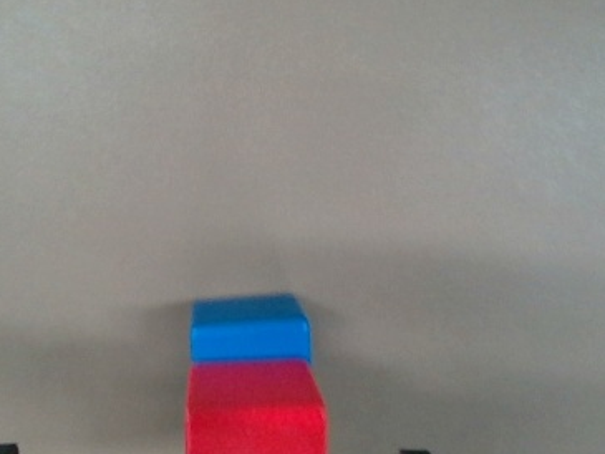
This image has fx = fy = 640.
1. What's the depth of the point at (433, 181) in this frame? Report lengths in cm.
31.3
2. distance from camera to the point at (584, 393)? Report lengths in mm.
340
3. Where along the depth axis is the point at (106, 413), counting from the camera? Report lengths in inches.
12.0
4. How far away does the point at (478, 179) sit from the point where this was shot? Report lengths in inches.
12.5
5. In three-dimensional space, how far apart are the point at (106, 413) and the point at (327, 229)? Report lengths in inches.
5.5
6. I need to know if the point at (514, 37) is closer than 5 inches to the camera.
nope
